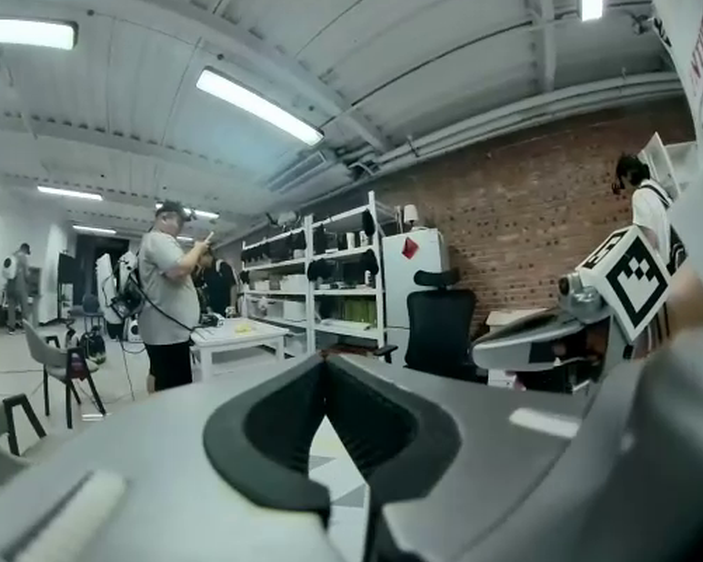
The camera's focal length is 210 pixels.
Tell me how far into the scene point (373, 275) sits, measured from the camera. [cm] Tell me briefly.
It's roughly 212 cm from the lens.
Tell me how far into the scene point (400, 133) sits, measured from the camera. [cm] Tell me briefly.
It's roughly 229 cm from the lens.
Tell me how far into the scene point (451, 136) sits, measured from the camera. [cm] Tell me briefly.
It's roughly 181 cm from the lens.
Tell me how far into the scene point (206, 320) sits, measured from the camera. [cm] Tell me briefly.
It's roughly 128 cm from the lens.
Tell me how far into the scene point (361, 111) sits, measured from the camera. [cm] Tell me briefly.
It's roughly 187 cm from the lens.
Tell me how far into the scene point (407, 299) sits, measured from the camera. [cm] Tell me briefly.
It's roughly 176 cm from the lens.
